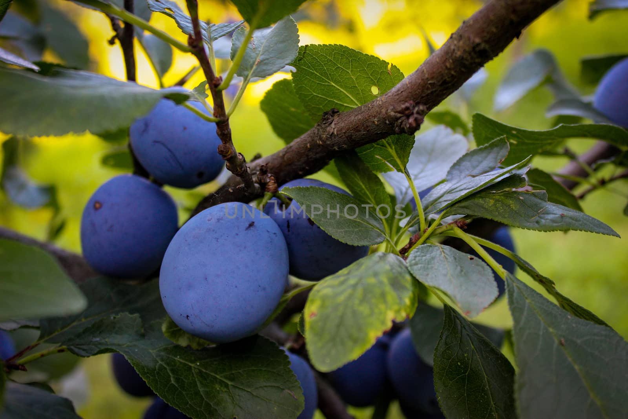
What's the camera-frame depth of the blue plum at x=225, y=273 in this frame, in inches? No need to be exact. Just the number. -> 7
